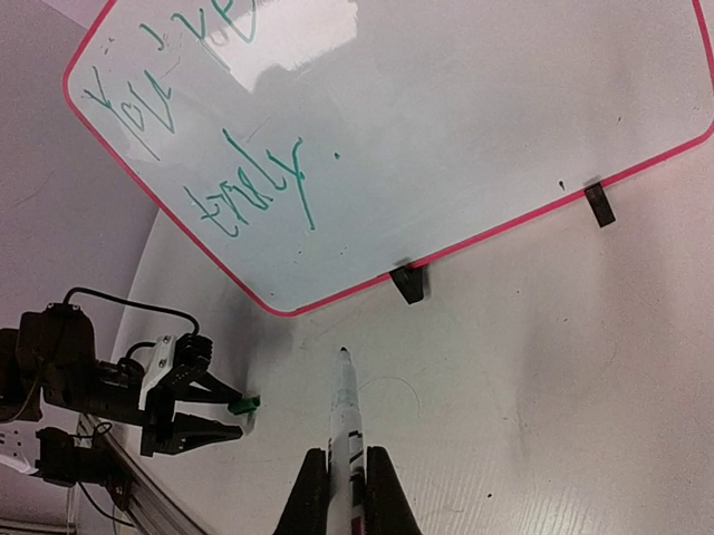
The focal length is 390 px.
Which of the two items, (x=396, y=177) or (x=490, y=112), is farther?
(x=396, y=177)

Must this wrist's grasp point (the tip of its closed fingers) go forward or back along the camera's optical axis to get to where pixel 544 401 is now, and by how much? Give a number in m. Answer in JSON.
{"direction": "forward", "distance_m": 0.126}

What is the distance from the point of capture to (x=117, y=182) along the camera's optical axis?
2.359 ft

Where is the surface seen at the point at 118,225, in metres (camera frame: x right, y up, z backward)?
(-0.493, 0.092, -0.723)

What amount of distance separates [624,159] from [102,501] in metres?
0.864

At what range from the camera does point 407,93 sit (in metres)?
0.208

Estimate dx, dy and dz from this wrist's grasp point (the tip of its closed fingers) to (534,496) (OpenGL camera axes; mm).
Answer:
(118, -96, -104)

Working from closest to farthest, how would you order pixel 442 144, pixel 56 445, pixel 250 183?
pixel 442 144 → pixel 250 183 → pixel 56 445

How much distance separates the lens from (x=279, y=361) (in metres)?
0.377

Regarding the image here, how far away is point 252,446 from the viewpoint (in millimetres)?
359

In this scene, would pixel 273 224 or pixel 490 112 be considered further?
pixel 273 224

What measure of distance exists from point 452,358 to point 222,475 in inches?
11.34

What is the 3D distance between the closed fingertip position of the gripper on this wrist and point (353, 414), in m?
0.016

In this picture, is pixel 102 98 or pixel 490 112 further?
pixel 102 98

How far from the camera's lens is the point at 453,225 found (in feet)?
0.868

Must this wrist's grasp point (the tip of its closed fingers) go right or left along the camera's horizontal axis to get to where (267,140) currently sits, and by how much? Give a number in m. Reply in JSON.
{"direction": "left", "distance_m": 0.056}

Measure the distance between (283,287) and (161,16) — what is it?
0.777 feet

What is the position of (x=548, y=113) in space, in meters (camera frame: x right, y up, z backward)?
(0.121, 0.094, -0.198)

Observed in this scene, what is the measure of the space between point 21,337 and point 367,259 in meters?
0.289

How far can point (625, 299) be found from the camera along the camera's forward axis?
8.18 inches

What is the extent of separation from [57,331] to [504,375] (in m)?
0.341

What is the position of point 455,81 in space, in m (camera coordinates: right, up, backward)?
(0.062, 0.108, -0.198)

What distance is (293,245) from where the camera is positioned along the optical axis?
11.78 inches

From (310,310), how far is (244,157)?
15.4 centimetres

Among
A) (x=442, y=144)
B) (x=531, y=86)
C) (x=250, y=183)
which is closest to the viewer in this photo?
(x=531, y=86)

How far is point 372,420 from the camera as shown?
0.292m

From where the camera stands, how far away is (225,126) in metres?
0.239
